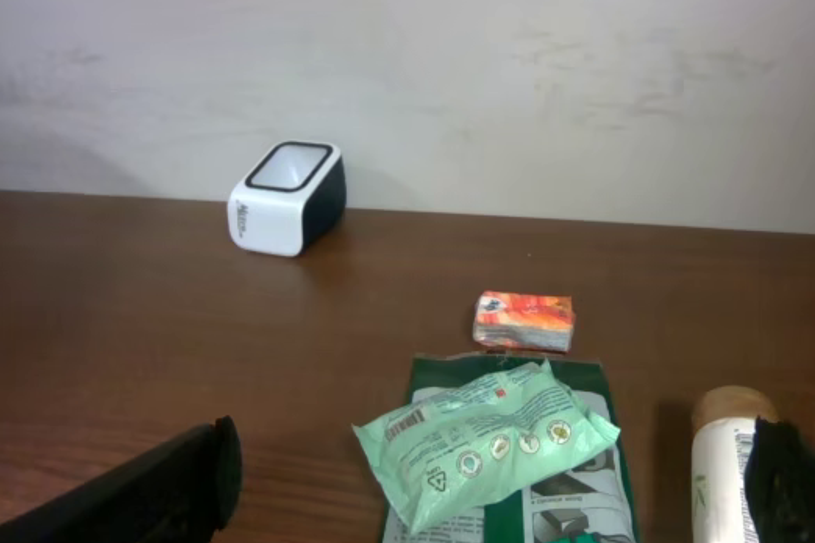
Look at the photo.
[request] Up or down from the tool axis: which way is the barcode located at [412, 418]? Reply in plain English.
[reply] Move the gripper down.
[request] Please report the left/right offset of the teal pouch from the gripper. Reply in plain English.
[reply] Should be 0.6 centimetres left.
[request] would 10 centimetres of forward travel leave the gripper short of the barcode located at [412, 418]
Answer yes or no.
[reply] Yes.
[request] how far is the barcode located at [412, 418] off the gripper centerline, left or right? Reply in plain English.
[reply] Close to 3.8 centimetres left.
